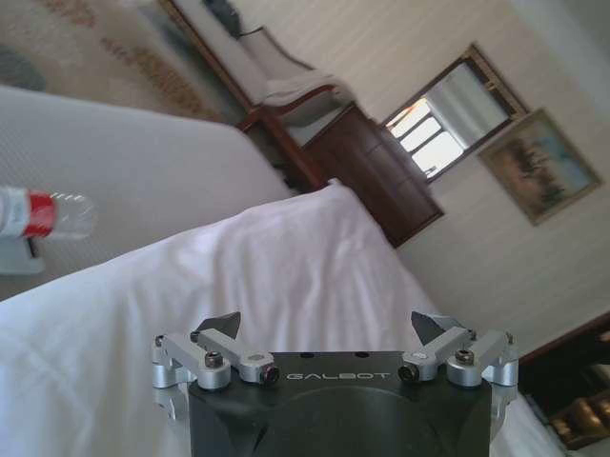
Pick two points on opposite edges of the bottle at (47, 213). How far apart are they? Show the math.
Physical size ≈ 5.7 cm
Edge pixels: (47, 236), (48, 193)
Size in pixels = √((48 − 47)² + (236 − 193)²) = 43 px
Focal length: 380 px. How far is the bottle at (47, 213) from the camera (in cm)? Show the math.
Distance = focal length × physical size / size in pixels = 380 × 5.7 / 43 = 50.4 cm
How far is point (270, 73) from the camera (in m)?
3.456
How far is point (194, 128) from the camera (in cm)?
123.2
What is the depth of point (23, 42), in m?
1.544
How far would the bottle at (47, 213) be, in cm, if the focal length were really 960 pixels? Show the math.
Distance = focal length × physical size / size in pixels = 960 × 5.7 / 43 = 127.3 cm
